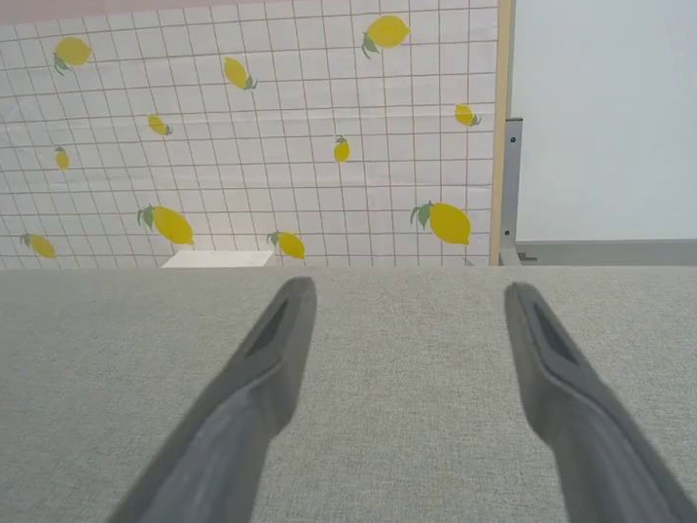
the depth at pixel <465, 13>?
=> about 781 millimetres
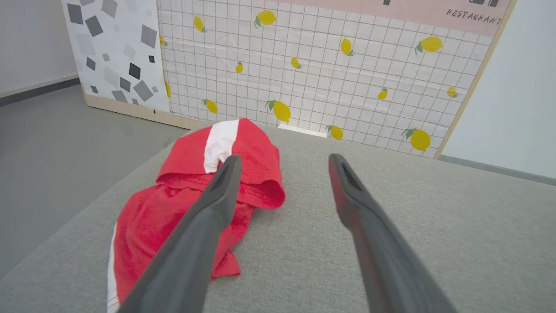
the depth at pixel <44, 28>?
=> about 1260 millimetres
